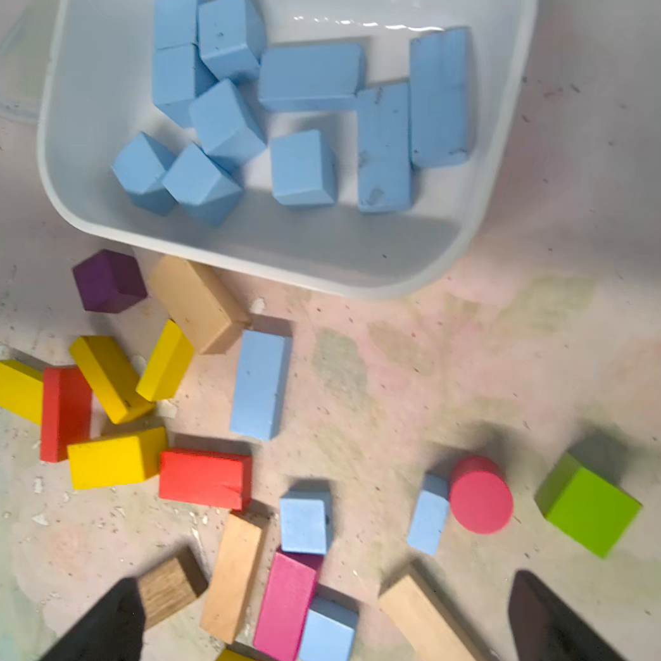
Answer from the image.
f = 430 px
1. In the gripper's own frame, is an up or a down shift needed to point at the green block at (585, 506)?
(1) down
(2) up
1
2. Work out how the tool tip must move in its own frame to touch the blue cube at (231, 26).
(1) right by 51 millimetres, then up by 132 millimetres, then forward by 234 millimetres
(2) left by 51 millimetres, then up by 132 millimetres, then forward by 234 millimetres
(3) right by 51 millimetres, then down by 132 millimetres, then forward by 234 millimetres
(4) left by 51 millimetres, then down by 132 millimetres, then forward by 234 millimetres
2
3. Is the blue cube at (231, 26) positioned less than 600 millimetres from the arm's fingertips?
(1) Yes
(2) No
1
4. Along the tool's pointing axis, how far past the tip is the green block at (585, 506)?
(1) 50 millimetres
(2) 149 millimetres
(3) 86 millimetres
3
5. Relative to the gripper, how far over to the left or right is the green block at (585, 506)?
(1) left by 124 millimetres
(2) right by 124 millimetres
2
